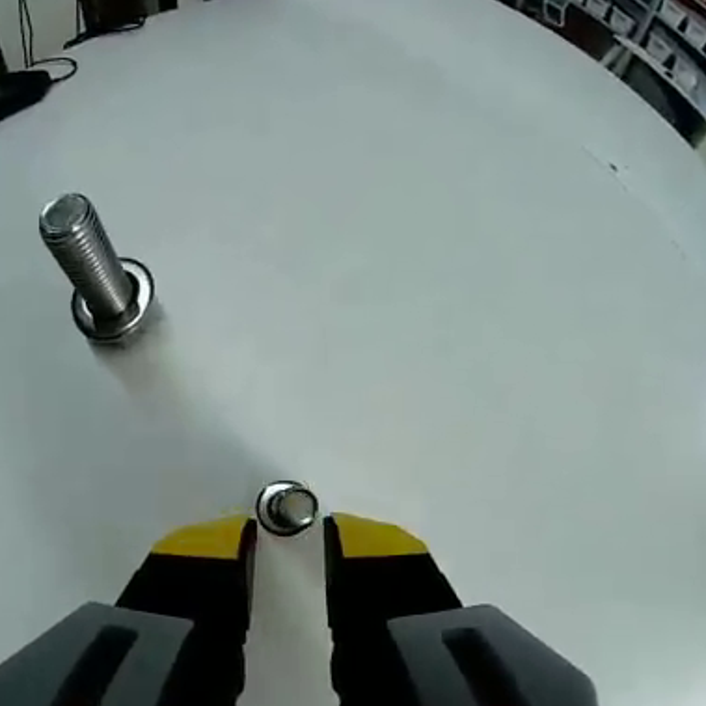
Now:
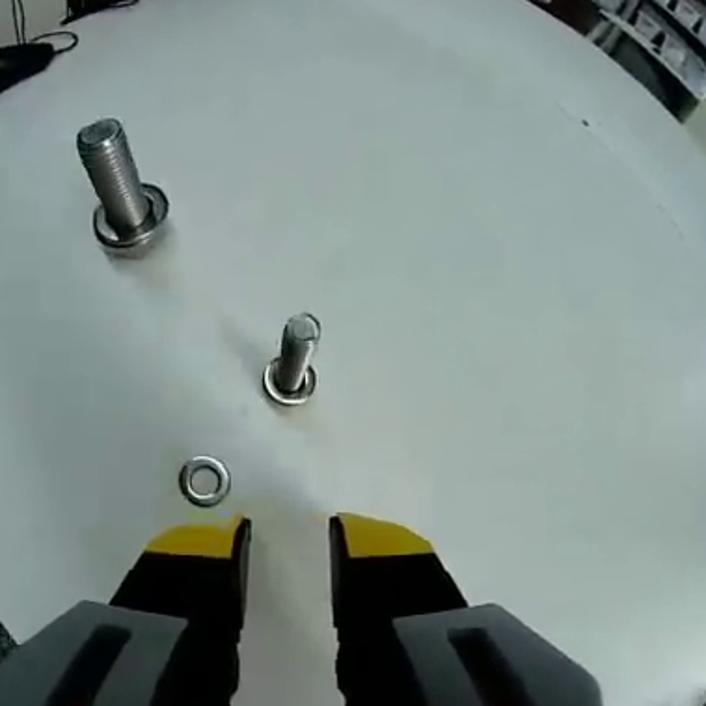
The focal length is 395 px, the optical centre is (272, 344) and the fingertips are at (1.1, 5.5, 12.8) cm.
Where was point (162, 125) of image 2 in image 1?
[160, 160]
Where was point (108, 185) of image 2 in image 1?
[83, 272]
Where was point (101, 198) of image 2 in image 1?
[76, 285]
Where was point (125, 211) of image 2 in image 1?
[105, 298]
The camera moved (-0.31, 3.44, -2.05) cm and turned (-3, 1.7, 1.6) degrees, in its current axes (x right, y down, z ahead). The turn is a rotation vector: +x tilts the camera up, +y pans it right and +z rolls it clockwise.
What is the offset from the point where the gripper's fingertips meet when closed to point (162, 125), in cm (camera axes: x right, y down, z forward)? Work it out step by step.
Same point in image 1: (160, 160)
Lens distortion: too large to triangulate
Depth ≈ 21.2 cm
Right of the camera ≈ -6.9 cm
Down from the camera ≈ -13.6 cm
From the fingertips = (right, down, depth) - fingertips = (-6.9, -13.6, 21.2) - (1.1, 5.5, 12.8) = (-8.0, -19.1, 8.4) cm
If I closed now, would that point be between the fingertips? no
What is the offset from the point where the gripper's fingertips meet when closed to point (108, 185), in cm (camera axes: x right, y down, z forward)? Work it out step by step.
Same point in image 1: (83, 272)
Lens distortion: too large to triangulate
Depth ≈ 13.8 cm
Right of the camera ≈ -6.5 cm
Down from the camera ≈ -6.3 cm
From the fingertips = (right, down, depth) - fingertips = (-6.5, -6.3, 13.8) - (1.1, 5.5, 12.8) = (-7.6, -11.8, 1.0) cm
If I closed now, would that point be between the fingertips? no
